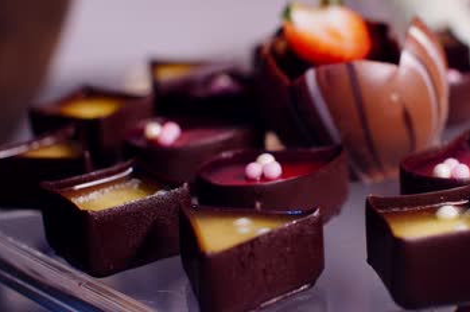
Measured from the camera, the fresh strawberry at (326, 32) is 0.413 m away.
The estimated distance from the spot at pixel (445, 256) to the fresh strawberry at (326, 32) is 0.095 m.
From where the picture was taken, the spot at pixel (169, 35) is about 0.560 m away.
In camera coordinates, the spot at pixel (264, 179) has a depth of 0.386 m.
